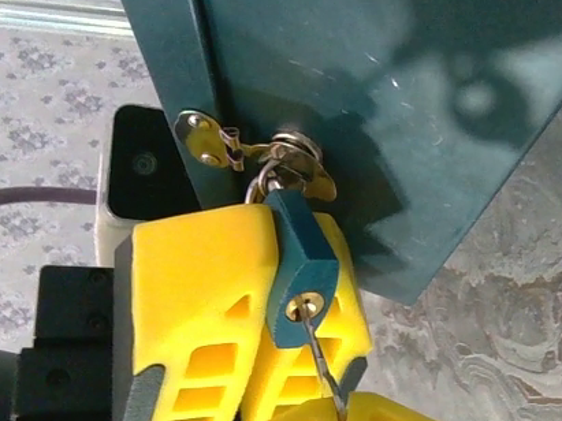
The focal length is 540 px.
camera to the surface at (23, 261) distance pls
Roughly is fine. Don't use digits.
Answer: seventy-one centimetres
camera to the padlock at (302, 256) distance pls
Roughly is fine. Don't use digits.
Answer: ten centimetres
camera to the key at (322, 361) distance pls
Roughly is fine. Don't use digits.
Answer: eleven centimetres
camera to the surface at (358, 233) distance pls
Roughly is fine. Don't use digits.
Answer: fourteen centimetres
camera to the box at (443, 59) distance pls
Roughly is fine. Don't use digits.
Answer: eight centimetres
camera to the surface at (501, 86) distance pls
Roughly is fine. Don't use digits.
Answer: eight centimetres
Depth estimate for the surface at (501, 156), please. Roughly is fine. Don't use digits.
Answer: nine centimetres
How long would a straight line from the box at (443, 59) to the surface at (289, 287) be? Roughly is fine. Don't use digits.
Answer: five centimetres
